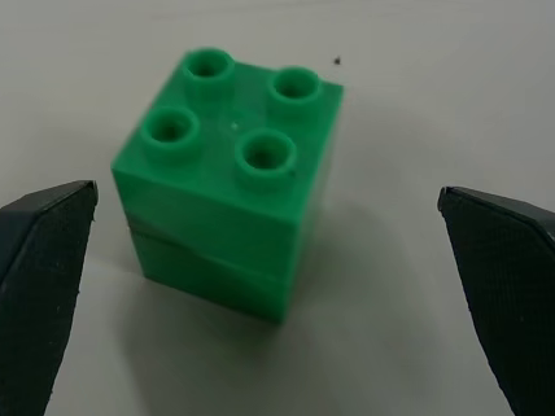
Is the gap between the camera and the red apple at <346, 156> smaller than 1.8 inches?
Can't see any red apple.
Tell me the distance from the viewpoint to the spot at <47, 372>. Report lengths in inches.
2.9
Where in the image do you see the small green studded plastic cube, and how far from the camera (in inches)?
<232, 175>, 3.5 inches
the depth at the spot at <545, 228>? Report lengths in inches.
3.0
